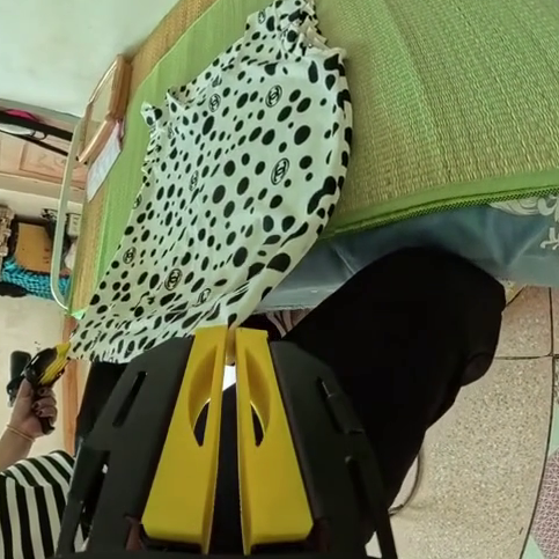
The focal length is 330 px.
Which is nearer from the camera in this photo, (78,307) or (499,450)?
(499,450)

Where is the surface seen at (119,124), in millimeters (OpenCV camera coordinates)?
(-556, -593, 1046)

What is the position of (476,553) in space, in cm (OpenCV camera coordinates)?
(56.2, 67.1, 57.1)

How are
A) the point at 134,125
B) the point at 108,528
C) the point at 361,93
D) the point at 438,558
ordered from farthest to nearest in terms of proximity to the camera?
1. the point at 134,125
2. the point at 438,558
3. the point at 361,93
4. the point at 108,528

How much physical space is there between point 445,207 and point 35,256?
10.063ft

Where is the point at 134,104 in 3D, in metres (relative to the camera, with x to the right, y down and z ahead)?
(-0.480, -0.638, 1.005)

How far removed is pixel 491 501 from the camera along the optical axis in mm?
602

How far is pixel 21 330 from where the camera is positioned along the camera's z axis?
2678 millimetres

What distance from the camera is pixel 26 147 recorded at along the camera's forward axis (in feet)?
5.375

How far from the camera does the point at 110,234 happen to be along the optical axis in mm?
944

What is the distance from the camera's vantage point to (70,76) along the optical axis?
45.32 inches

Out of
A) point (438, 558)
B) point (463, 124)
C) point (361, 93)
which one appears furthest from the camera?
point (438, 558)

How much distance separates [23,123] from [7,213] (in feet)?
4.188

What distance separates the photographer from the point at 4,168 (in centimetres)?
179.8

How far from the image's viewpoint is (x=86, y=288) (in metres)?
1.043

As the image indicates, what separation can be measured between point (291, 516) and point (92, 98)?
5.729 feet

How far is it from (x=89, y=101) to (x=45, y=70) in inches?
10.64

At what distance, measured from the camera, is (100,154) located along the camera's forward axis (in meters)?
1.170

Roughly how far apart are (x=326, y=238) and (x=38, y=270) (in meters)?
2.923

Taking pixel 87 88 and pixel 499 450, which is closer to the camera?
pixel 499 450

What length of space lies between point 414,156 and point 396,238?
0.288ft

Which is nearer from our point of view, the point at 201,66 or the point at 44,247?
the point at 201,66

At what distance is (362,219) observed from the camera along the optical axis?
1.124ft
